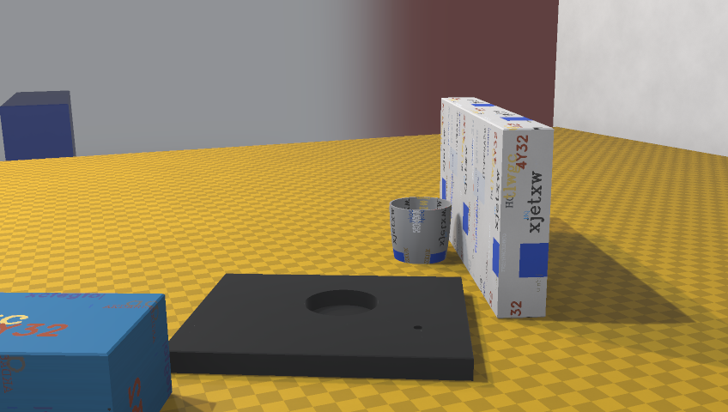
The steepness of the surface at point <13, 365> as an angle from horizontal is 90°.
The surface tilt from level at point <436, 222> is 88°.
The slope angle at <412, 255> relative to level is 82°.
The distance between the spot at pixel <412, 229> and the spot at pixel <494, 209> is 10.6 cm.
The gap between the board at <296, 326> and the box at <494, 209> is 1.3 cm.
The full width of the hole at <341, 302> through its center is 4.3 cm.
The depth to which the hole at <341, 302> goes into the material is 1.0 cm.
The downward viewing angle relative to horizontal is 13°.
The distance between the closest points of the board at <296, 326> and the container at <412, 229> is 6.1 cm.
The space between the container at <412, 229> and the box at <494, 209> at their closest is 0.6 cm.
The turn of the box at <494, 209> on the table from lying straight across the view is 87°.
